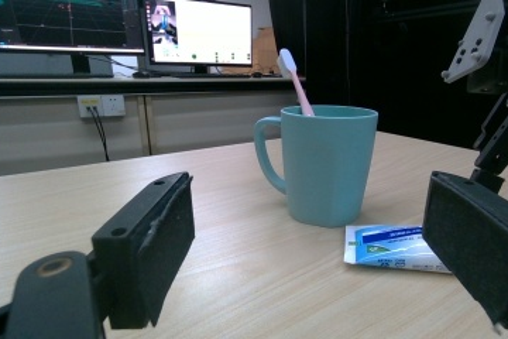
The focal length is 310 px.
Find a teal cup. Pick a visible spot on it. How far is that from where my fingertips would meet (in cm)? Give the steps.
Where the fingertips would meet: pixel (304, 190), depth ≈ 11.4 cm
Teal cup: pixel (329, 139), depth ≈ 24.5 cm
Forward = object depth - fingertip depth = 24.5 - 11.4 = 13.1 cm
Right of the fingertips ≈ 3.1 cm
Down from the fingertips ≈ -3.2 cm
Straight-line distance = sqrt(forward^2 + right^2 + down^2) = sqrt(13.1^2 + 3.1^2 + (-3.2)^2) = 13.8 cm
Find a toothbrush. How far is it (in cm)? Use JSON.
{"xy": [287, 67], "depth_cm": 31.8}
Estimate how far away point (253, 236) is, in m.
0.263
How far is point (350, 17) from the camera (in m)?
1.459
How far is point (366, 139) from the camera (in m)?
0.253
